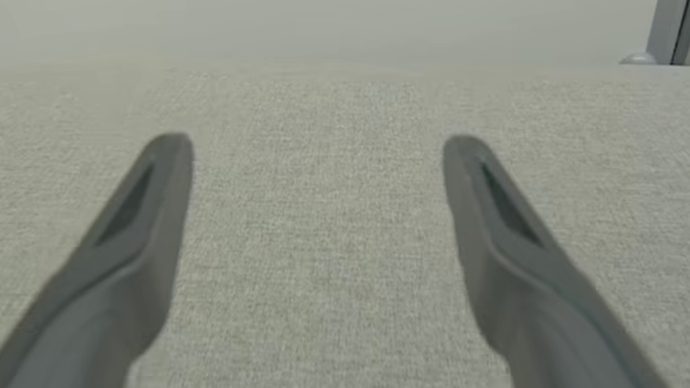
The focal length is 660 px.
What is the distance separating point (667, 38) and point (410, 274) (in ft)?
1.937

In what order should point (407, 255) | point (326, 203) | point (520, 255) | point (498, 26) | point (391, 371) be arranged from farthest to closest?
point (498, 26)
point (326, 203)
point (407, 255)
point (391, 371)
point (520, 255)

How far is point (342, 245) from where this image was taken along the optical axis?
27.3 cm

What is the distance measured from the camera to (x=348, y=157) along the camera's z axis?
0.327 meters

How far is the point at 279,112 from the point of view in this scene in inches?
14.70

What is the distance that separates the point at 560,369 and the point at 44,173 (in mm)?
312

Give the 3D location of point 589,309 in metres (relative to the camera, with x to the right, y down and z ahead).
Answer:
(0.027, 0.012, 0.074)

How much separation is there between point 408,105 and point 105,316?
0.313 meters

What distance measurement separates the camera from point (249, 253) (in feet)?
0.891

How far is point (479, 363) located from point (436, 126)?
15.5 cm

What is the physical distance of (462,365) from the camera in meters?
0.225

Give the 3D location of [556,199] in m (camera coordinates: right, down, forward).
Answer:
(0.093, 0.002, 0.292)

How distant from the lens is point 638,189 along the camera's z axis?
0.296 meters

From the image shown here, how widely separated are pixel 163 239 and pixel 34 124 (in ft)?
1.099

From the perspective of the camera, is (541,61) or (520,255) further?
(541,61)

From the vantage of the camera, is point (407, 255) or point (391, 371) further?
point (407, 255)

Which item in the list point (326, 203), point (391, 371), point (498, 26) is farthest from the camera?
point (498, 26)

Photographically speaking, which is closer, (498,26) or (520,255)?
(520,255)

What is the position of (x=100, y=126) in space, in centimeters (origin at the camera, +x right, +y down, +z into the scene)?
(-13.9, -3.8, 36.8)

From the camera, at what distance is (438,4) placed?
0.701 meters

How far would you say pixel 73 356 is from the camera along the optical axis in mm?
69

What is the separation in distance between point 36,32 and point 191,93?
49.8cm

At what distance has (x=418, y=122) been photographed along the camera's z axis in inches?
14.02
